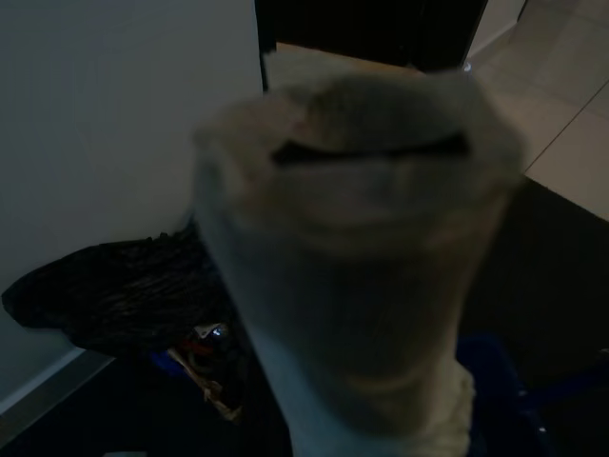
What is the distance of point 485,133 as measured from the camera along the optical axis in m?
0.083

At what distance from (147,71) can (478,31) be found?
837 mm

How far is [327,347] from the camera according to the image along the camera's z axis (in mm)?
84

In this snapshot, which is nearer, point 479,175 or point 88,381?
point 479,175

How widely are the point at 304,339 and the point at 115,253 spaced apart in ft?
1.263

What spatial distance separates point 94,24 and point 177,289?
0.272 m

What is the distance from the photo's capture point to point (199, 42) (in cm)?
36.0

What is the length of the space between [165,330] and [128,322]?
0.123ft

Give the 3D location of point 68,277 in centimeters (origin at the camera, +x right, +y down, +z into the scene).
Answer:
(-23.3, 4.8, 38.3)

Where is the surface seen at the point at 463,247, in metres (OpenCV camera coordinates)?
(0.034, 0.004, 0.083)

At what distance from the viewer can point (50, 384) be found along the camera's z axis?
0.490m

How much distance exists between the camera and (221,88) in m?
0.412

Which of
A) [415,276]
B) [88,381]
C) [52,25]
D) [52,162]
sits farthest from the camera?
[88,381]

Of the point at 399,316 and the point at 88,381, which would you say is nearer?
the point at 399,316

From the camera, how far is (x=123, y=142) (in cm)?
36.5

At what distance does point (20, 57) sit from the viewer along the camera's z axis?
268mm

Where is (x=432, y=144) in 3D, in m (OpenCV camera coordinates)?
(0.028, -0.018, 0.084)

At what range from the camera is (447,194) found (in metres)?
0.081

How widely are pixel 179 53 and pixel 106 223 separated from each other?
188 mm

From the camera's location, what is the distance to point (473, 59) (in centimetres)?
94.9

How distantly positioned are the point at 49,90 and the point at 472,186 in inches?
12.82

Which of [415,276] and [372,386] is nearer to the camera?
[415,276]

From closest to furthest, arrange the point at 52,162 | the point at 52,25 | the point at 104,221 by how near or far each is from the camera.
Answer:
the point at 52,25
the point at 52,162
the point at 104,221
